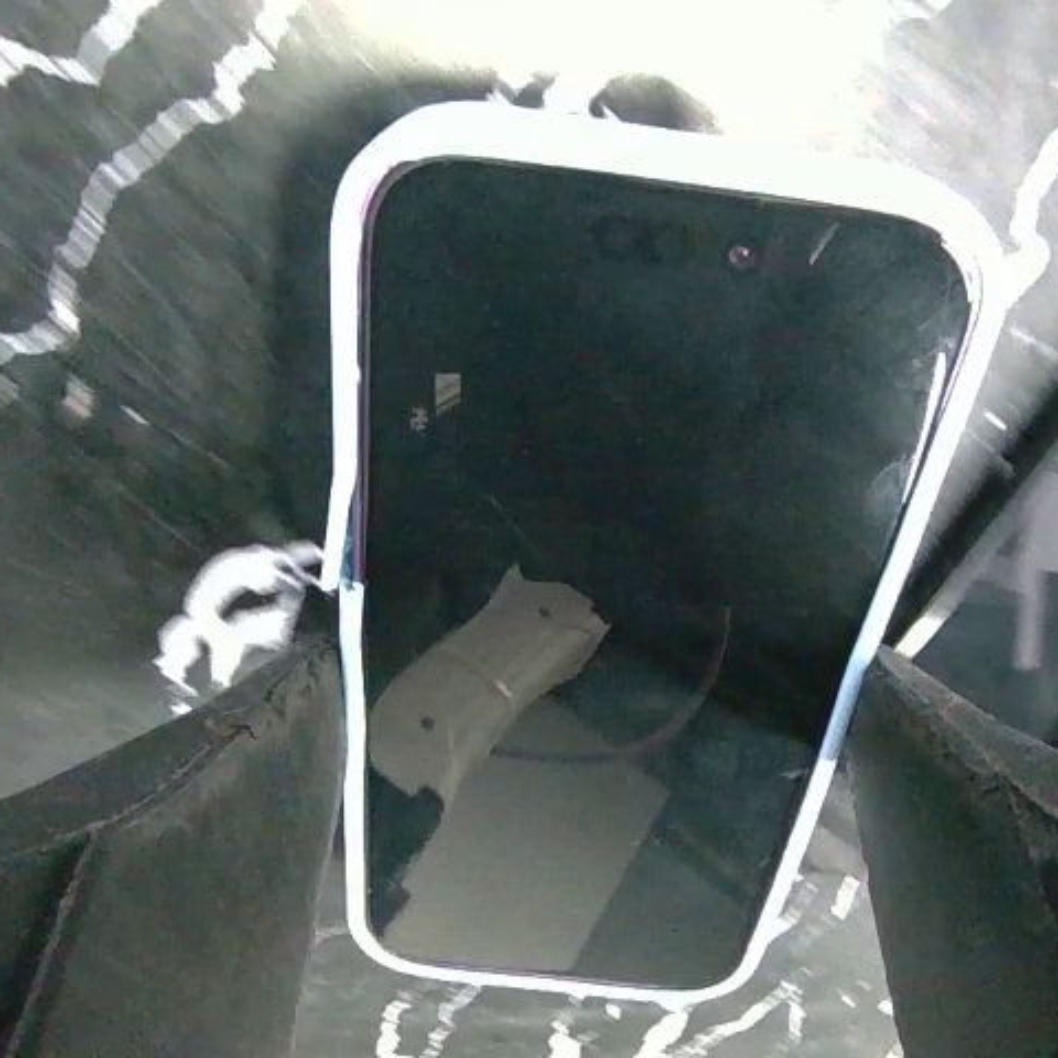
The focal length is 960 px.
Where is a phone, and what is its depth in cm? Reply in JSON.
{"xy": [666, 320], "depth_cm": 11.2}
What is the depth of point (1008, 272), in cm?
16.6
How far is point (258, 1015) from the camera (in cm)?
10.4
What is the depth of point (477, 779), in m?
0.15
